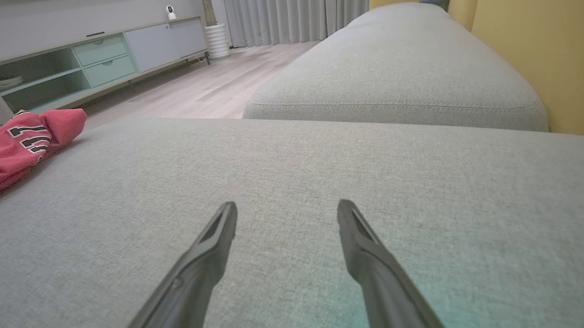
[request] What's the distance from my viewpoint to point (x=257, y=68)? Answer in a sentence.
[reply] Relative to the camera, point (x=257, y=68) sits at a depth of 2480 mm.
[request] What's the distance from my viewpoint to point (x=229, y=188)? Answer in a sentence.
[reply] Relative to the camera, point (x=229, y=188) sits at a depth of 192 mm.
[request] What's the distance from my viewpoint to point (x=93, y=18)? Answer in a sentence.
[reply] Relative to the camera, point (x=93, y=18) sits at a depth of 2100 mm.
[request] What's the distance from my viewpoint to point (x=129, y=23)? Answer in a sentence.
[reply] Relative to the camera, point (x=129, y=23) sits at a depth of 2409 mm.
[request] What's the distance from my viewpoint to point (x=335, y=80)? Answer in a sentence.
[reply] Relative to the camera, point (x=335, y=80) sits at a depth of 511 mm.
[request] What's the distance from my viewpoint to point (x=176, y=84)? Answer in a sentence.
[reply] Relative to the camera, point (x=176, y=84) sits at a depth of 2364 mm.
